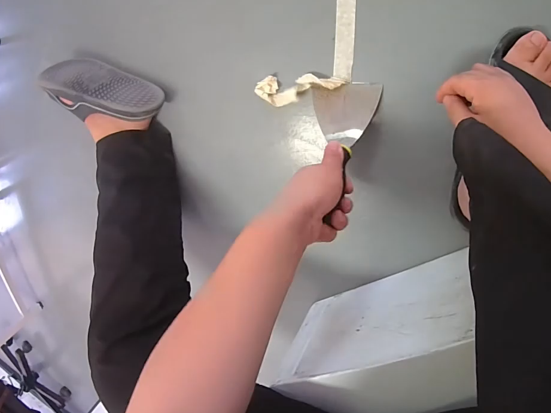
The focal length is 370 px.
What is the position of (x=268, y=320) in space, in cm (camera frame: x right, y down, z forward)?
(-0.7, 9.9, 31.1)

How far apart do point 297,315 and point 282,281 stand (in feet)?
1.109

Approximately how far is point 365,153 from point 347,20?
19.0 centimetres

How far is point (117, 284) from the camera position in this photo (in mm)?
501

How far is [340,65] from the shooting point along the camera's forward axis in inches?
18.05

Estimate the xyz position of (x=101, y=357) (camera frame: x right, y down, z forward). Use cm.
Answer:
(-25.6, 21.2, 45.7)

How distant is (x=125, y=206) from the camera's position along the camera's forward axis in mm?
542

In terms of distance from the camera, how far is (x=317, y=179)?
38.8cm

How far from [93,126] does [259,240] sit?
432mm

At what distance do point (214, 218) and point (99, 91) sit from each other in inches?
11.80

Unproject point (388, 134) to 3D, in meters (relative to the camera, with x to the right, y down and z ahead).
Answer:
(0.152, -0.101, 0.480)

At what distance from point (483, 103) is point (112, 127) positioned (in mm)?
548

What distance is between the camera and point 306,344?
532 mm

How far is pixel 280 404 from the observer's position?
442 mm

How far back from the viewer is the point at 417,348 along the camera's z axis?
1.213ft

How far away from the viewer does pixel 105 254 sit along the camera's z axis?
52.7cm

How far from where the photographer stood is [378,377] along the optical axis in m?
0.384
